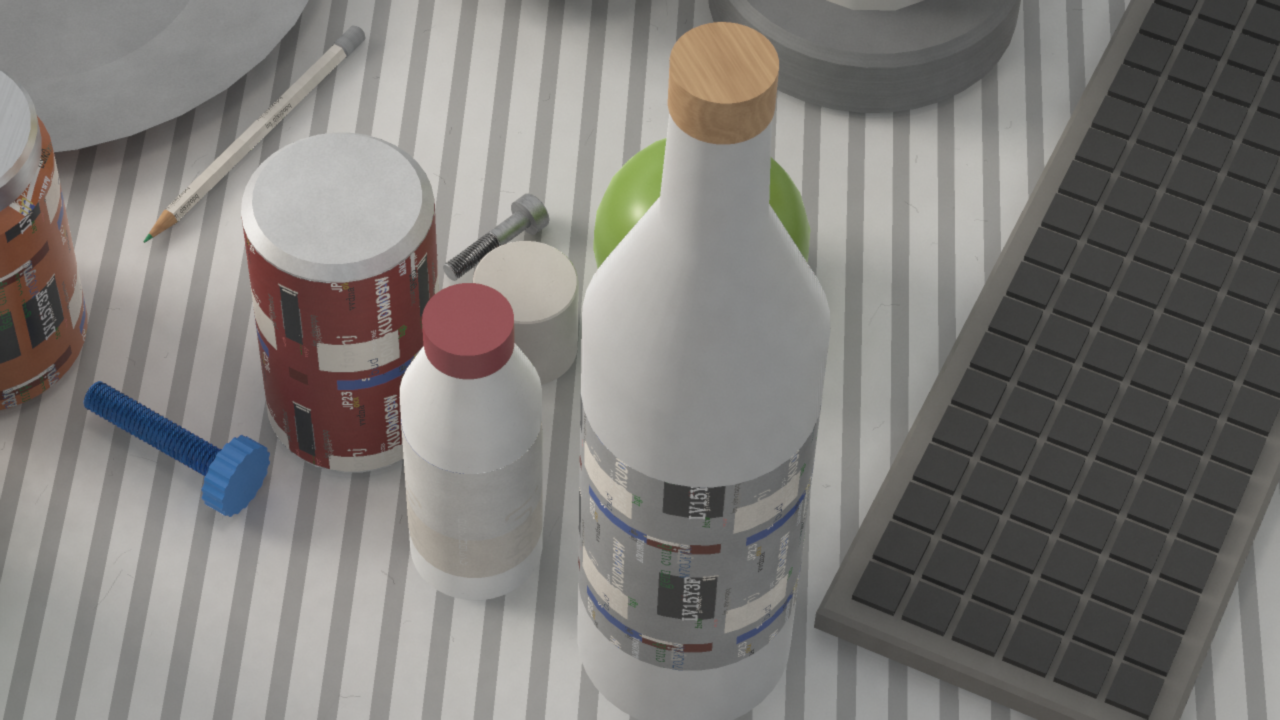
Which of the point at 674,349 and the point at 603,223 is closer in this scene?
the point at 674,349

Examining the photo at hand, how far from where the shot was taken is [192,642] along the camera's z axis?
103.7cm

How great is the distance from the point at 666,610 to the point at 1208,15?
402mm

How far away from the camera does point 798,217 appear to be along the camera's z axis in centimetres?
108.5

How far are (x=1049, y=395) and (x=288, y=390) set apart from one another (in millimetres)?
281

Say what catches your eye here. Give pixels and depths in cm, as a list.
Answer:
- bolt (518,222): 114.0 cm

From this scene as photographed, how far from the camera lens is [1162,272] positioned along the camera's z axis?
3.693 ft

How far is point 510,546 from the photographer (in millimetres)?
1029

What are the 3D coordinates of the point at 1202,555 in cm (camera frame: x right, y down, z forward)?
(20.1, 7.0, 104.9)

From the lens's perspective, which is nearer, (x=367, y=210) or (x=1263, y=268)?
(x=367, y=210)

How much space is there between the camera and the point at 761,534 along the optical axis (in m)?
0.932

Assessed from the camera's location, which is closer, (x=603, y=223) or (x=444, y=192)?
(x=603, y=223)

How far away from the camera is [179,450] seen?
106.4 cm

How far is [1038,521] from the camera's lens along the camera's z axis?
1.056 meters

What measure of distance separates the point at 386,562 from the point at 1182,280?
323 millimetres

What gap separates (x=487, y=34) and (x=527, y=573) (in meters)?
0.267

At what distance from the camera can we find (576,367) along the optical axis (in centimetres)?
111.3

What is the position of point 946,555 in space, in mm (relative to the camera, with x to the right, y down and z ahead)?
(109, 70, 1046)
